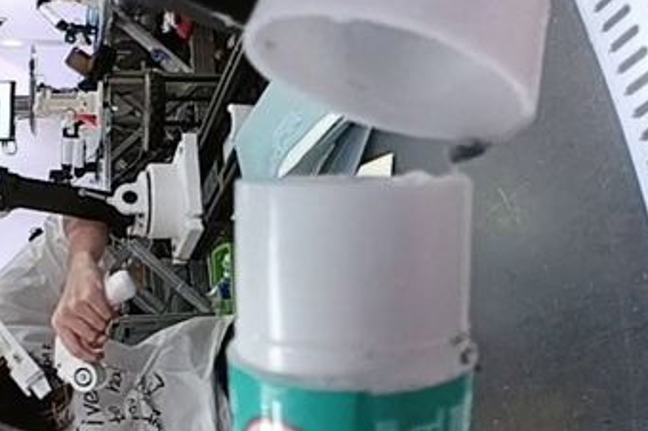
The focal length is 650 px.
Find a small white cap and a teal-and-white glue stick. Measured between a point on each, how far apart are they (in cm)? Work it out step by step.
Small white cap: pixel (353, 267), depth: about 4.9 cm
Teal-and-white glue stick: pixel (353, 346), depth: about 5.0 cm
Gap across the image: about 0.6 cm
Depth gap = 5.0 - 4.9 = 0.1 cm
Total distance = sqrt(gap across the image^2 + depth gap^2) = sqrt(0.6^2 + 0.1^2) = 0.6 cm
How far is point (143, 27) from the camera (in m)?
3.079
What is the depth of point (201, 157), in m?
0.875
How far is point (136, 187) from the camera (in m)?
0.872
